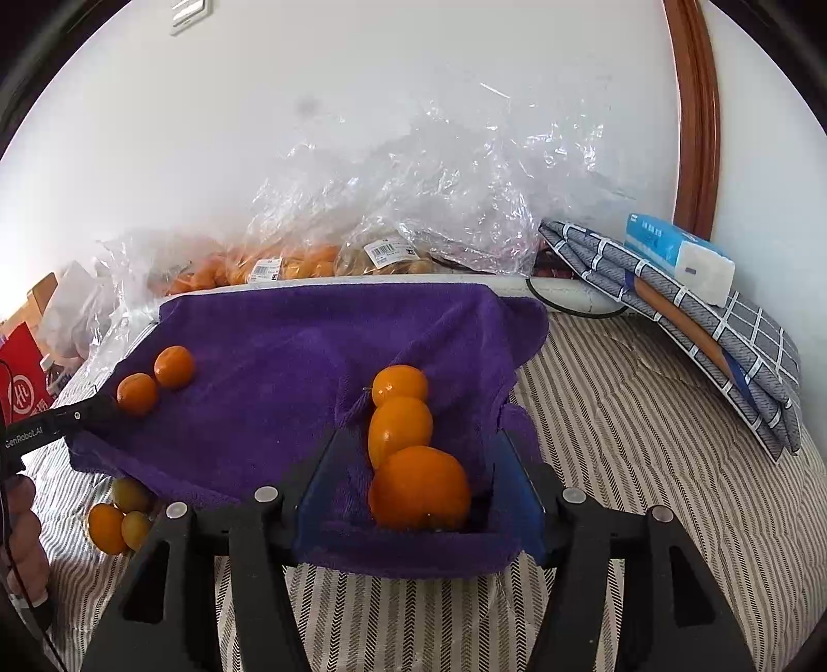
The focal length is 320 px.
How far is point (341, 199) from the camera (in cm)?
36.2
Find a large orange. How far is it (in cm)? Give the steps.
Pixel: (394, 381)
Opposite edges: (371, 388), (427, 380)
Span in pixels = √((427 - 371)² + (388 - 380)²) = 57 px
Actual span ≈ 3.2 cm
Depth = focal length × actual span / span in pixels = 320 × 3.2 / 57 = 18.0 cm
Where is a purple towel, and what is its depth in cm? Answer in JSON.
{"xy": [288, 362], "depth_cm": 23.5}
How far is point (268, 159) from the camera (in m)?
0.353
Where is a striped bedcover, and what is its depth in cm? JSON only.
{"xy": [633, 425], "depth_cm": 17.3}
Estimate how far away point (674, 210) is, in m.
0.373
